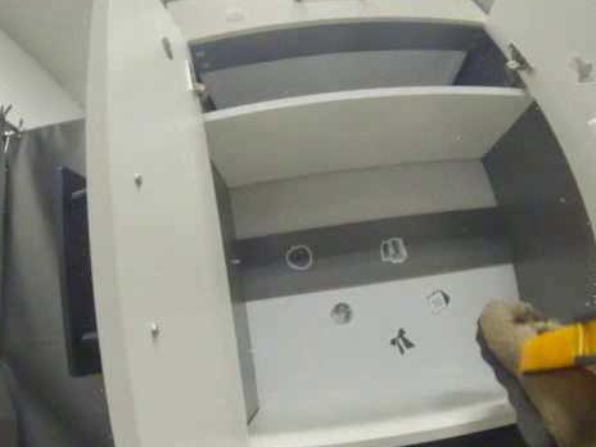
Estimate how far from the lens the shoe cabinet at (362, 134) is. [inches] 25.3 inches
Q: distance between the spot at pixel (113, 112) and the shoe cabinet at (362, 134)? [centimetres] 49.0 centimetres
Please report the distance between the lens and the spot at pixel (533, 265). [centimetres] 63.0 centimetres
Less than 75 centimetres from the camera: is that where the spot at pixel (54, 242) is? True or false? False
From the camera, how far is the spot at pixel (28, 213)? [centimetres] 101.3 centimetres
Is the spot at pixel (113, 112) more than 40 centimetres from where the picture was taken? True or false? False
